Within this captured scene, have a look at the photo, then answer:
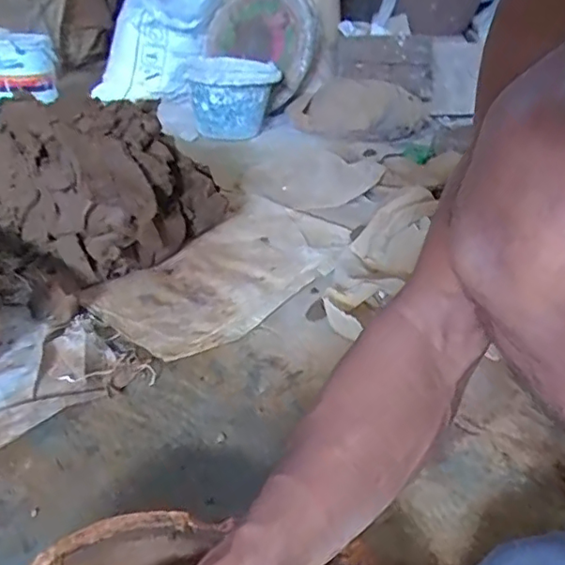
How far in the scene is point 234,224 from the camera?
3.200ft

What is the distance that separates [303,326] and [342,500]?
0.450 metres

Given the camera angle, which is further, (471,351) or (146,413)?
(146,413)

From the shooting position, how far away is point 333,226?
1002mm

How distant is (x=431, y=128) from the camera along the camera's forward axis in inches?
59.32

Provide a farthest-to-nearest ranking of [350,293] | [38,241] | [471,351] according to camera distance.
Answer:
1. [38,241]
2. [350,293]
3. [471,351]

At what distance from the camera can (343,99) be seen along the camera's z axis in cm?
149.0

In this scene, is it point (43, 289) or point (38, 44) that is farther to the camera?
point (38, 44)

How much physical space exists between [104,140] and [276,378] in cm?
39.5

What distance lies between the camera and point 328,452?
32.4 centimetres

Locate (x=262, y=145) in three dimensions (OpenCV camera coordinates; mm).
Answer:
(-48, -326, 1352)

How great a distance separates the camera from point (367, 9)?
5.908 feet

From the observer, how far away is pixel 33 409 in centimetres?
58.4

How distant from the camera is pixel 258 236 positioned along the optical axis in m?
0.949

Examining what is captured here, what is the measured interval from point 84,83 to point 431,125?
136.0cm

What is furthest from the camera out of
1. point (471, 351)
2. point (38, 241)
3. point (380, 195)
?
point (380, 195)

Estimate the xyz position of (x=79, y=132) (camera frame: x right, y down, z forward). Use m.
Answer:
(-0.272, -0.200, 0.762)

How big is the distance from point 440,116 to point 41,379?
4.535ft

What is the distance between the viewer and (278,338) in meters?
0.741

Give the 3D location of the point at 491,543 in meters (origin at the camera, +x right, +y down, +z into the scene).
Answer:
(0.185, 0.231, 0.504)

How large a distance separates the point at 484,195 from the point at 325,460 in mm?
174

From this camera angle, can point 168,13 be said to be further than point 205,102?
Yes

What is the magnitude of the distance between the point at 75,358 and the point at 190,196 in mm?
307
